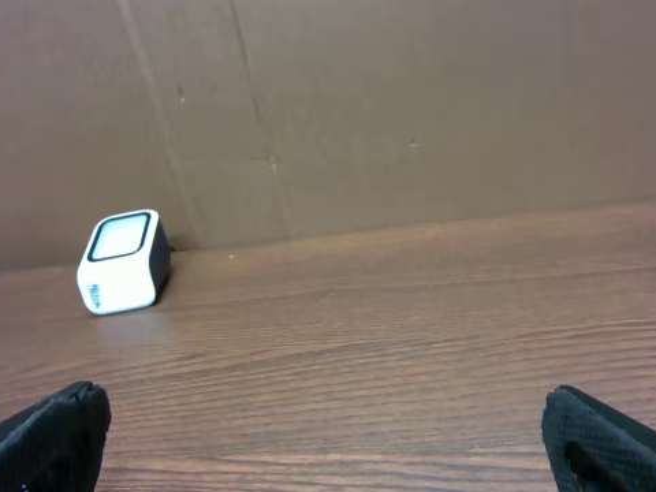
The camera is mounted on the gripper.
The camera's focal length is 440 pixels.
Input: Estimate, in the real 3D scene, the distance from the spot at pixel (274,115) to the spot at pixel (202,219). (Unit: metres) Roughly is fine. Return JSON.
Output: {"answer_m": 0.20}
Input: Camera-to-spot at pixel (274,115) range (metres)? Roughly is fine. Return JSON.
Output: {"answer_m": 0.59}
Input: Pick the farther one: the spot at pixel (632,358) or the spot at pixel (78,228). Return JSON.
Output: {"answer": "spot at pixel (78,228)"}
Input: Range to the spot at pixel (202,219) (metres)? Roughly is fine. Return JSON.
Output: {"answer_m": 0.67}
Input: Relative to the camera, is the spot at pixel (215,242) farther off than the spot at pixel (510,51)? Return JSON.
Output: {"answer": true}
